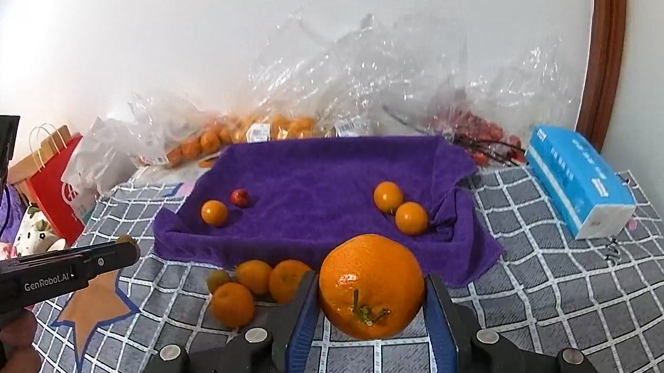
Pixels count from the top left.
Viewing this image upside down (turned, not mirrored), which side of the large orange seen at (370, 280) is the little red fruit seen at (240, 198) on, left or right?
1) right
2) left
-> 1) right
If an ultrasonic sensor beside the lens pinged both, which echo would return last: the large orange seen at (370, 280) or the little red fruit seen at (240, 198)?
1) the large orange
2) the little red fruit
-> 2) the little red fruit
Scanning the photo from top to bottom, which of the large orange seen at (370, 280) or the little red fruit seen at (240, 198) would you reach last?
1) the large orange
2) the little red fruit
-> 1) the large orange
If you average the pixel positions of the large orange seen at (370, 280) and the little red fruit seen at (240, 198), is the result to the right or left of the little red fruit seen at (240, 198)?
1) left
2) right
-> 2) right
